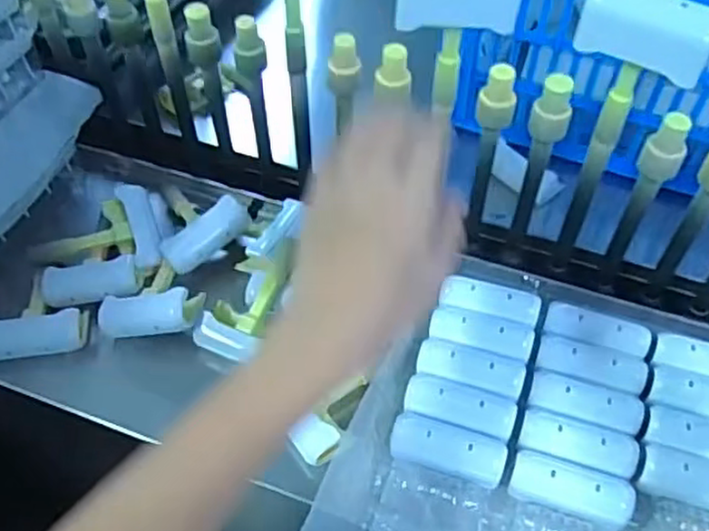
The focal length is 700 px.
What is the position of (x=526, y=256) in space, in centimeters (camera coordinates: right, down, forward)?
(15.0, -0.8, 61.1)

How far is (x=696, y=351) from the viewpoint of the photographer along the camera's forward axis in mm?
510

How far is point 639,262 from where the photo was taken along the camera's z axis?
0.560 m

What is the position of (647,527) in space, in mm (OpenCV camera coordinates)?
(190, 170, 454)

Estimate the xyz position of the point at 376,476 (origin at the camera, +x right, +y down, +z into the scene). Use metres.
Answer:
(0.015, 0.145, 0.482)

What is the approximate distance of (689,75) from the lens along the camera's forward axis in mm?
411

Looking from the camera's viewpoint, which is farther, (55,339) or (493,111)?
(55,339)

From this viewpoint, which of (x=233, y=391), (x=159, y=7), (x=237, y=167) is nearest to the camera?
(x=233, y=391)

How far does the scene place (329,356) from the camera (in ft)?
1.205

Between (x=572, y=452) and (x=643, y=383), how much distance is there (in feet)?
0.269

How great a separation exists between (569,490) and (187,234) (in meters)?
0.352

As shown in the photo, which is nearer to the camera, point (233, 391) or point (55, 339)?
point (233, 391)

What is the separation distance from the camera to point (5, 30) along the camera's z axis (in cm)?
54.5

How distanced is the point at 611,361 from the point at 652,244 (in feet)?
0.366

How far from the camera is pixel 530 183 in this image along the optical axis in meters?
0.541

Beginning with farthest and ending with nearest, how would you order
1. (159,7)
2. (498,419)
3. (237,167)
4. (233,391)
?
(237,167) > (159,7) > (498,419) > (233,391)

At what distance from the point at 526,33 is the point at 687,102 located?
15.2 cm

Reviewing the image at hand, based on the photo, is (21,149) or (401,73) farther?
(21,149)

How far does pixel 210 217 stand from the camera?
0.592m

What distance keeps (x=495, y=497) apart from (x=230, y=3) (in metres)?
0.765

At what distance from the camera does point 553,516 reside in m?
0.443

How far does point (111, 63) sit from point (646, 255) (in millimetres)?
482

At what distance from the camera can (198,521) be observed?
1.119 feet
